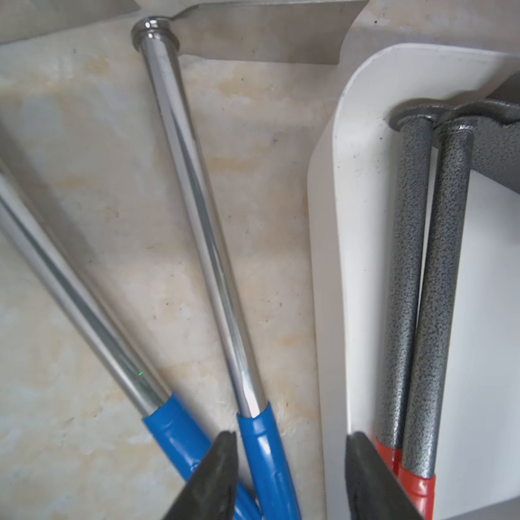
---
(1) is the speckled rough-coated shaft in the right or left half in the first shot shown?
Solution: Right
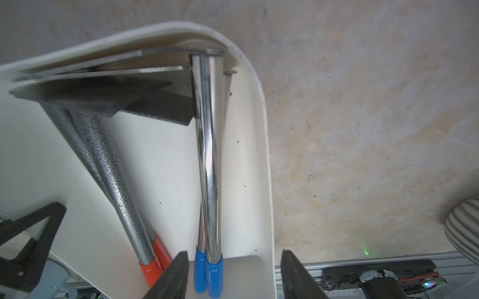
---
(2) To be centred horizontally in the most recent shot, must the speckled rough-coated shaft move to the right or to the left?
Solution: Right
